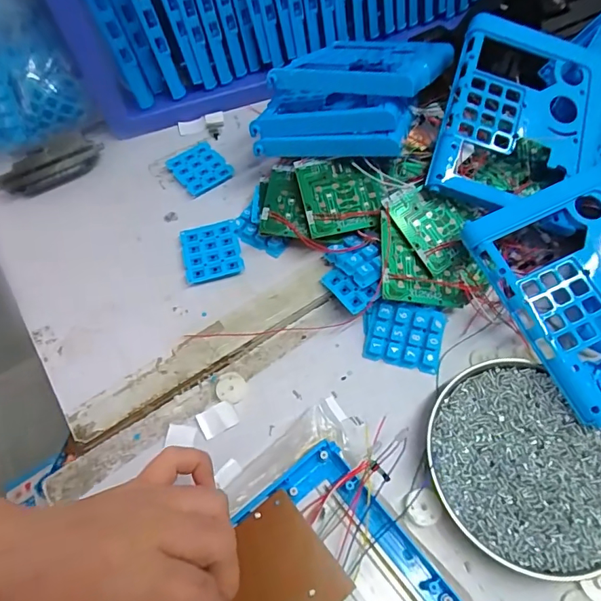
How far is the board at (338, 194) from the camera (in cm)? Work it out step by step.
Endpoints: (299, 193), (384, 193)
True size ~ 7.2 cm
Apparent size = 384 - 299 = 85 px
Focal length ~ 450 px
Distance from the camera = focal length * true size / apparent size = 450 * 7.2 / 85 = 38.1 cm
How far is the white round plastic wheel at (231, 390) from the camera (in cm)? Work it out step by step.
Endpoints: (215, 388), (247, 388)
True size ~ 2.5 cm
Apparent size = 247 - 215 = 32 px
Distance from the camera = focal length * true size / apparent size = 450 * 2.5 / 32 = 35.2 cm
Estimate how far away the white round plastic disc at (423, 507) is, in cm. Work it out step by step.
Endpoints: (423, 487), (423, 527)
True size ~ 2.7 cm
Apparent size = 527 - 487 = 40 px
Distance from the camera = focal length * true size / apparent size = 450 * 2.7 / 40 = 30.4 cm
